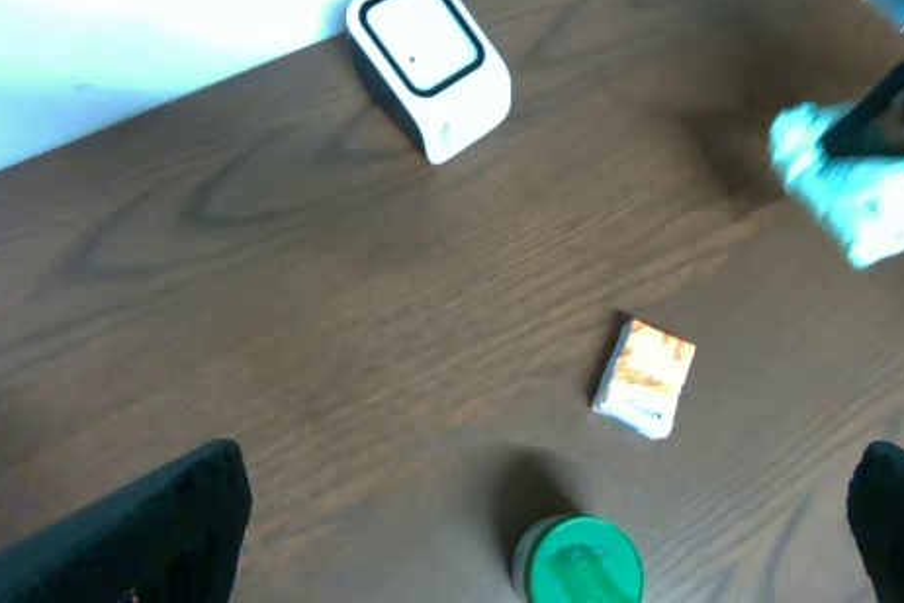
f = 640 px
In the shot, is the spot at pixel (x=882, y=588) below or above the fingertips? below
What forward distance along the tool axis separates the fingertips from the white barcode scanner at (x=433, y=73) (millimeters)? 419 millimeters
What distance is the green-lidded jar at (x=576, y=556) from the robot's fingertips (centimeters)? 29.7 centimeters
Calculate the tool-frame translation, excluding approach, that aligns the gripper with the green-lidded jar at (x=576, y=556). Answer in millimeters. 18 millimeters right, 240 millimeters down
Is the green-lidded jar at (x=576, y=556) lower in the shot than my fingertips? yes
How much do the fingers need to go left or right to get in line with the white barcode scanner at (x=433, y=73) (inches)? 3.3 inches left
